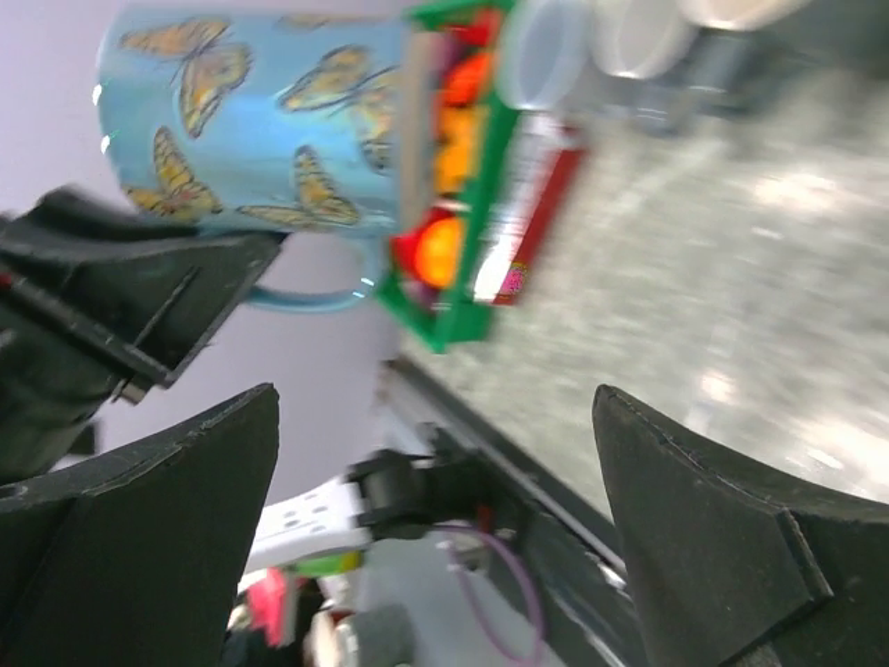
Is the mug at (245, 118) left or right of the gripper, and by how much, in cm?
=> left 6.9cm
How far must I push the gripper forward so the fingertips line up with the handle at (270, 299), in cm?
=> 9.8cm
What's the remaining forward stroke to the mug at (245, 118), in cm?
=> 9.8cm
